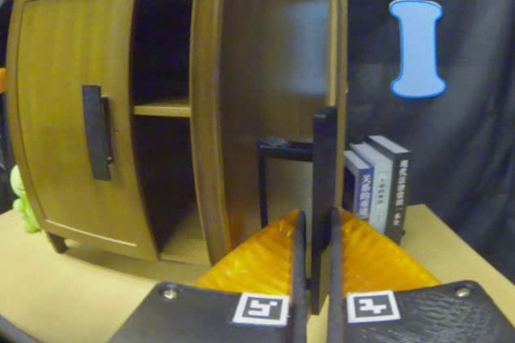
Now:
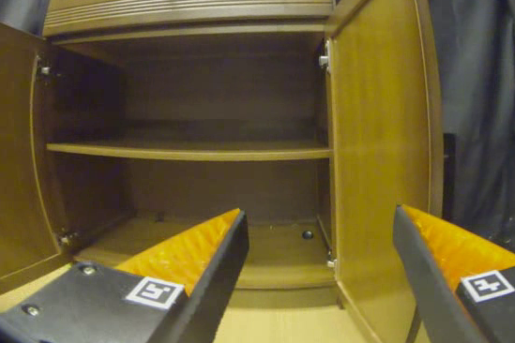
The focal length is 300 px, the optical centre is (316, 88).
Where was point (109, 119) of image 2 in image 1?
hidden
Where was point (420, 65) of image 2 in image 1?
moved
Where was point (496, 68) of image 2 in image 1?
out of view
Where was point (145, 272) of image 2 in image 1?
on the gripper
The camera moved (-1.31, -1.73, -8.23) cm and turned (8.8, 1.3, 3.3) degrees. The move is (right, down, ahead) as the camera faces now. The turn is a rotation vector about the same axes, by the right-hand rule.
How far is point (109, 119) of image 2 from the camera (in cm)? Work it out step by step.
Same point in image 1: hidden, so can't triangulate
Depth by eye ≈ 66.6 cm
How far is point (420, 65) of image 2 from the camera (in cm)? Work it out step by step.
Same point in image 1: it moved, so can't triangulate
Depth by eye ≈ 19.9 cm
